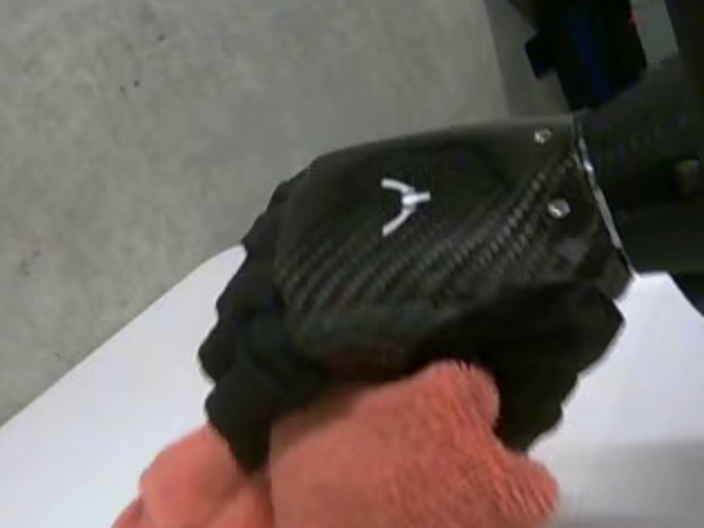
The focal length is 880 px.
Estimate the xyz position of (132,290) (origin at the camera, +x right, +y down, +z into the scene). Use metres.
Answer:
(-0.225, 0.027, 0.892)

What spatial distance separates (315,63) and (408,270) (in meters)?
1.00

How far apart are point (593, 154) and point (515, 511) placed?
99 millimetres

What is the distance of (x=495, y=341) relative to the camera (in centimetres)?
24.3

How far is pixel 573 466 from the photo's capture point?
395mm

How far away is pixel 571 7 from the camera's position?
1835mm

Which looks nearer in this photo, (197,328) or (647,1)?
(197,328)

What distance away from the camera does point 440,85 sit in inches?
58.81

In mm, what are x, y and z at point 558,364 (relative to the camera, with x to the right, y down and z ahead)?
(56, 27, 243)

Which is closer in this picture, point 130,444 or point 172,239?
point 130,444

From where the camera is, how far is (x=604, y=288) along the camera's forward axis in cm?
23.7

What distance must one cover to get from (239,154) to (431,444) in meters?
0.86

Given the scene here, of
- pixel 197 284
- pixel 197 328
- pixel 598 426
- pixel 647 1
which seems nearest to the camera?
pixel 598 426

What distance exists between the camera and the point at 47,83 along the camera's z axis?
837 millimetres

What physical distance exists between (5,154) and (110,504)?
0.40m

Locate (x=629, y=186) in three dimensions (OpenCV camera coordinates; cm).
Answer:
(7.5, -2.1, 23.9)

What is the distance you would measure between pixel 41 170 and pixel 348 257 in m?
0.64

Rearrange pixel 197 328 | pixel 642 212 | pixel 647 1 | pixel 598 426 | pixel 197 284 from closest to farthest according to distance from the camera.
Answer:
1. pixel 642 212
2. pixel 598 426
3. pixel 197 328
4. pixel 197 284
5. pixel 647 1

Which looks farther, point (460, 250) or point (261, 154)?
point (261, 154)

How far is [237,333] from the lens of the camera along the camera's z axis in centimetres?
27.2

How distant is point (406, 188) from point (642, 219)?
67 millimetres

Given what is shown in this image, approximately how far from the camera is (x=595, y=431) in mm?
412

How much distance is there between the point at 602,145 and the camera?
24.7 centimetres
